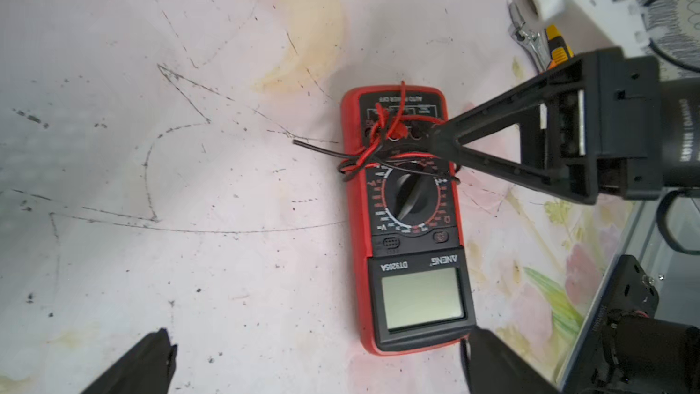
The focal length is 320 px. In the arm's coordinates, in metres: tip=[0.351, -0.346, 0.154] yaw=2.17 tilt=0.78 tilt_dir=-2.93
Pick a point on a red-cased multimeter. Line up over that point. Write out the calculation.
Red-cased multimeter: at (414, 291)
Going straight down, the gripper lands at: (249, 296)
Error right in the image ≈ 0.110 m
Error up in the image ≈ 0.003 m
Image right, in the arm's axes = (cos(yaw), sin(yaw)) = (cos(2.17), sin(2.17)) = (-0.564, 0.826)
Image up, in the arm's axes = (-sin(yaw), cos(yaw)) = (-0.826, -0.564)
Move = error right × image right + error up × image up = 0.110 × (-0.564, 0.826) + 0.003 × (-0.826, -0.564) = (-0.065, 0.089) m
New position = tip + move = (0.351, -0.346) + (-0.065, 0.089) = (0.286, -0.257) m
Distance to move = √((-0.065)² + 0.089²) = 0.110 m
Already lined up (within 0.02 m)? 0.110 ≥ 0.02, so no
